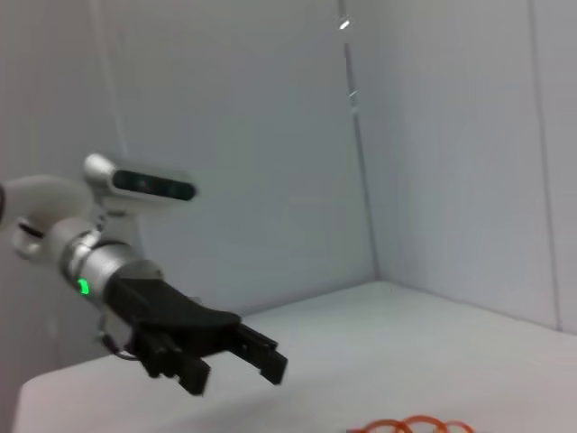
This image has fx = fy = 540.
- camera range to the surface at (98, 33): 841 mm
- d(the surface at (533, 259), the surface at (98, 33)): 697 mm
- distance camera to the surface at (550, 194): 629 mm
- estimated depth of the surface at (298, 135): 954 mm
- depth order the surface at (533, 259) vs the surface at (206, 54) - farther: The surface at (206, 54)
